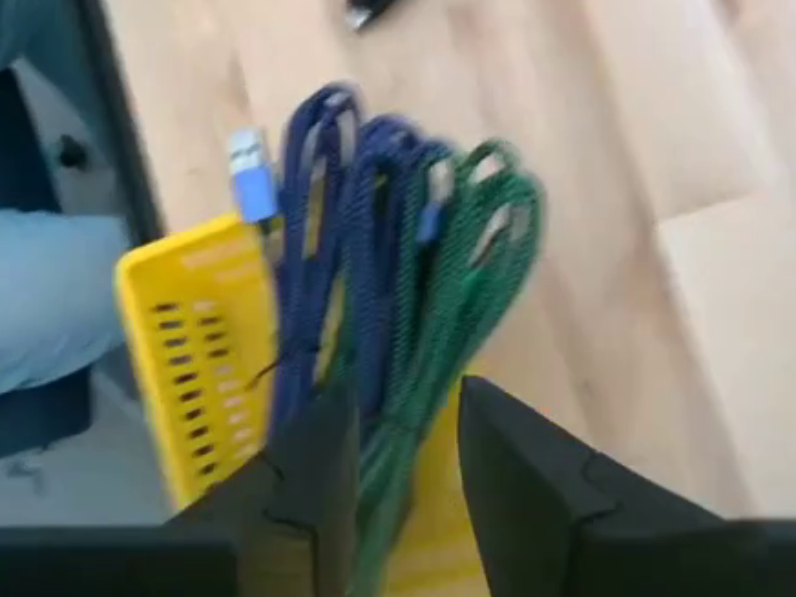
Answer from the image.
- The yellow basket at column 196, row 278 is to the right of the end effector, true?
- Nope.
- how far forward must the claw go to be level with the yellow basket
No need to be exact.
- 13 cm.
